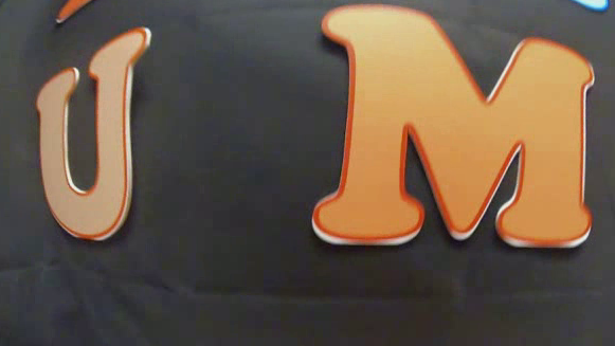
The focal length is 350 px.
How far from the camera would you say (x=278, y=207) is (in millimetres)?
384

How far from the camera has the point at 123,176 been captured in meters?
0.41

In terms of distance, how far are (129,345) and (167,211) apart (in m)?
0.24

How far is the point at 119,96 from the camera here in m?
0.41

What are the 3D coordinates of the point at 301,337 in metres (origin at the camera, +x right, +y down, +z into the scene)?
(-0.012, 0.229, 0.374)

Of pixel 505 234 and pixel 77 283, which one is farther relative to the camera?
pixel 77 283

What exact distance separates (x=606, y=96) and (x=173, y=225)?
63.5 cm

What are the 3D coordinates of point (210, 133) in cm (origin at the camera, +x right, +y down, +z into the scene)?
(-11.7, -5.8, 39.9)

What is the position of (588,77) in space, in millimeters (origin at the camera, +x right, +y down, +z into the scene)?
(382, -192, 347)

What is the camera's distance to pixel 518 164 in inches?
13.74

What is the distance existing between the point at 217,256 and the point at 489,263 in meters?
0.33

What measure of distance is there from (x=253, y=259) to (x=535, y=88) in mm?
428

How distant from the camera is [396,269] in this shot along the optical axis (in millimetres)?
368

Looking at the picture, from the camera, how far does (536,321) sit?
34.2 centimetres

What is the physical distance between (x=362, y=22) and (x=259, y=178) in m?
0.25

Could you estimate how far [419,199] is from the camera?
0.36m

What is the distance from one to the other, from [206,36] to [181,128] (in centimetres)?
14.9

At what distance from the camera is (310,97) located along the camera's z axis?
387 mm

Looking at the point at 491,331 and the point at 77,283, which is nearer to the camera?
the point at 491,331

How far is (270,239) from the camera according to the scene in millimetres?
384
